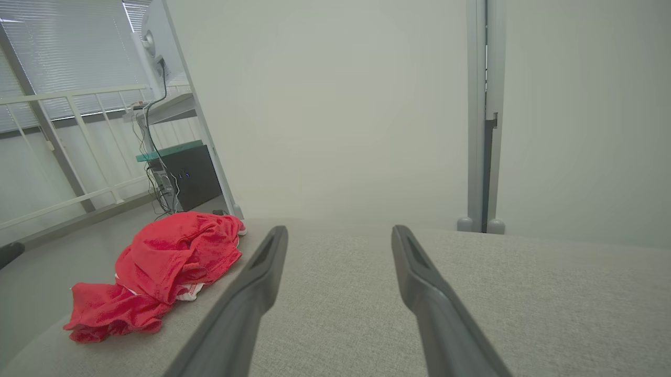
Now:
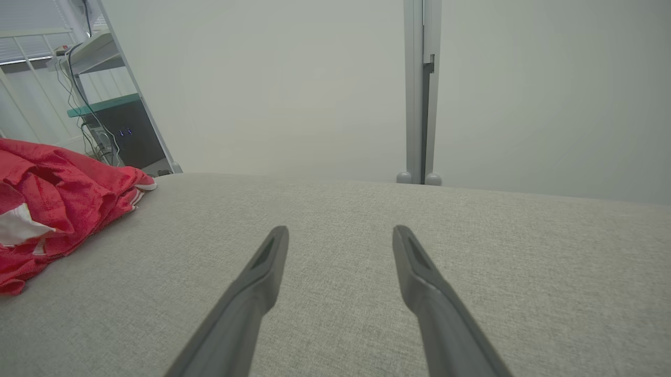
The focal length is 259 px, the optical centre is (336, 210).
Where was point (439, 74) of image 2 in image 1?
[502, 130]
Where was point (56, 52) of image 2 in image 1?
[133, 107]
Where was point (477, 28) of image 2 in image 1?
[540, 90]
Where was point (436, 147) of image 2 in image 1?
[499, 195]
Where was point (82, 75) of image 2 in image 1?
[153, 126]
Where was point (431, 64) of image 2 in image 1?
[494, 120]
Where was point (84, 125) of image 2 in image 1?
[149, 169]
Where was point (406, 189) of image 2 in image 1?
[497, 241]
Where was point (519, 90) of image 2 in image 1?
[584, 143]
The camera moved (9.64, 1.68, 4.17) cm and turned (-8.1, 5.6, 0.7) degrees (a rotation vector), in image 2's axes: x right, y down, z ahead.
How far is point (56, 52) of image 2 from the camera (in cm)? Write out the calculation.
In image 1: (133, 107)
Lens distortion: too large to triangulate
Estimated depth ≈ 128.2 cm
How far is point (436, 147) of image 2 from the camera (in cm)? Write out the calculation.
In image 1: (499, 195)
Lens distortion: small
Corrected for the turn = (499, 195) rotated by (8.1, -5.6, -0.7) degrees = (468, 158)
Disparity in x = 468 - 436 = 32 px
Pixels from centre = 468 - 336 = 132 px
Depth = (focal length · move right - pixels from centre · move ahead) / disparity = (259 · 9.64 - 132 · 4.17) / 32 = (2496.76 - 550.44) / 32 = 1946.32 / 32 = 60.8 cm
